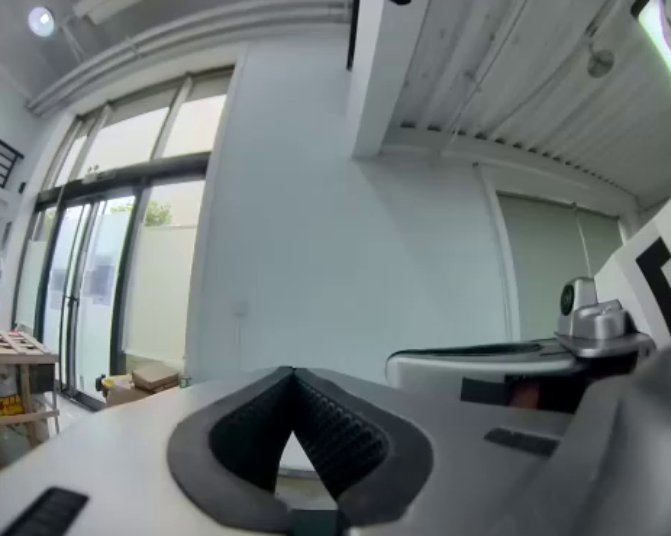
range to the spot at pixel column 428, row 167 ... 165.8 centimeters.
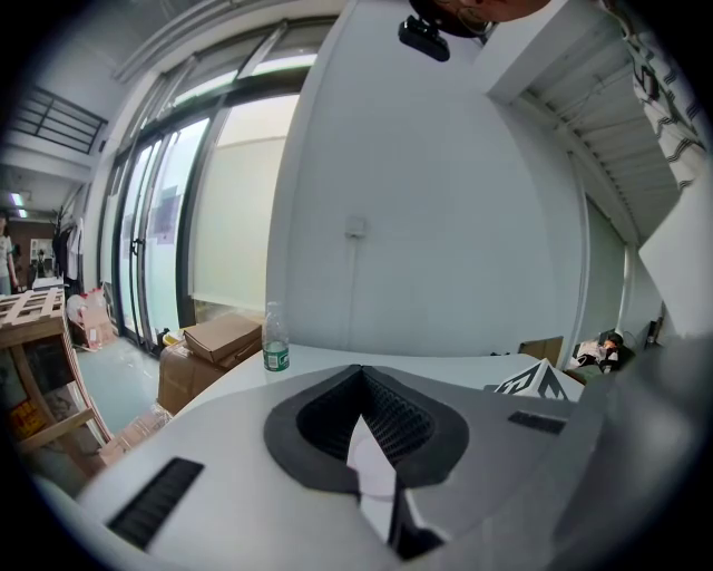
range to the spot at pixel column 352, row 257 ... 68.0 centimeters.
